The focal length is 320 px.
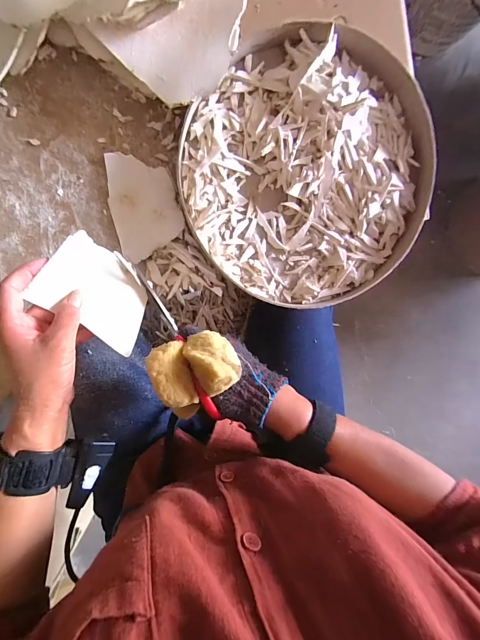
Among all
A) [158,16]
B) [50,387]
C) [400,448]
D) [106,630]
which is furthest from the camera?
[158,16]

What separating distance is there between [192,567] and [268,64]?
50.0 cm

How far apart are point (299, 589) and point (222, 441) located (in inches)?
7.91

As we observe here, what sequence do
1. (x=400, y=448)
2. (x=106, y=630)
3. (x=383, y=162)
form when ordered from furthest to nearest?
(x=383, y=162)
(x=400, y=448)
(x=106, y=630)

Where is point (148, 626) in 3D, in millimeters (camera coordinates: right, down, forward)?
(-49, 163, 157)

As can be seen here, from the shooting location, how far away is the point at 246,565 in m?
0.190

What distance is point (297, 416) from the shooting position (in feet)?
0.964

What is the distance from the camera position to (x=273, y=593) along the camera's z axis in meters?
0.177

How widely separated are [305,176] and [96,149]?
248 millimetres

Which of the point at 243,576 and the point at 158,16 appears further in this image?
the point at 158,16

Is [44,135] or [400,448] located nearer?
[400,448]

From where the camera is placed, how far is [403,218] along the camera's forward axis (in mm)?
434

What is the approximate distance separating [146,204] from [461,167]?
97.3 cm

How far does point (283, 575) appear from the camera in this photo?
0.186 meters

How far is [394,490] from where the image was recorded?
10.51 inches

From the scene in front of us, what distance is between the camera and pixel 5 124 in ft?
1.173

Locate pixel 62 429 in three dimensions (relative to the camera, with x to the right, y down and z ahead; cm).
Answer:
(-16.4, 10.1, 27.7)

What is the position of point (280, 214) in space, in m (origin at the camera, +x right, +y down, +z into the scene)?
(0.050, -0.131, 0.409)

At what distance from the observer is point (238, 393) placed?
29.5 cm

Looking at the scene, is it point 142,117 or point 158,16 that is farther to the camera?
point 142,117

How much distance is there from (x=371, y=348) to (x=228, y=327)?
576 millimetres

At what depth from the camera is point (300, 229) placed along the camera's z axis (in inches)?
16.11

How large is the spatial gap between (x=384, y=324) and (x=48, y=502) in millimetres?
902
